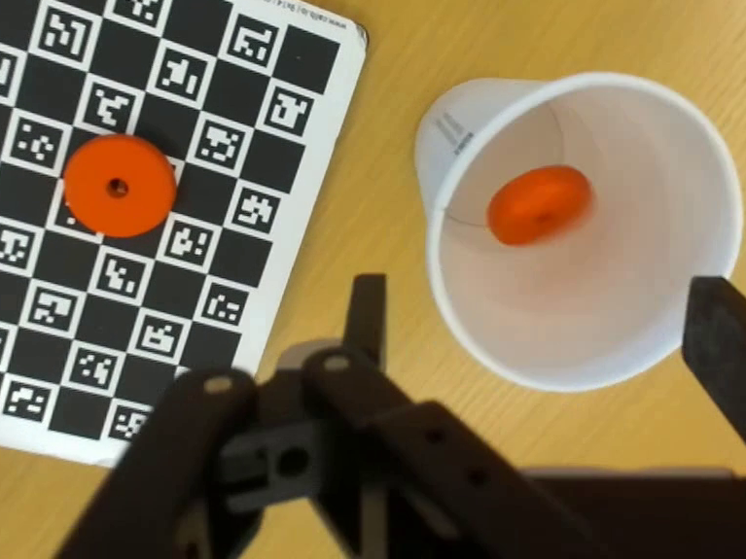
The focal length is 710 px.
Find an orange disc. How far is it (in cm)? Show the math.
Pixel: (133, 174)
Edges: (63, 186), (176, 186)
Size in the image = 176 - 63 = 113 px
Physical size ≈ 3.8 cm
Distance from the camera = focal length * physical size / size in the image = 710 * 3.8 / 113 = 23.9 cm
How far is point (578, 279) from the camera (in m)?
0.25
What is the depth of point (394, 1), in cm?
26.6
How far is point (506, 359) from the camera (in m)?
0.19
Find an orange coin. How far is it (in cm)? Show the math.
Pixel: (539, 206)
Edges: (487, 224), (591, 186)
Size in the image = sqrt((591 - 487)^2 + (224 - 186)^2) = 111 px
Physical size ≈ 4.2 cm
Distance from the camera = focal length * physical size / size in the image = 710 * 4.2 / 111 = 26.9 cm
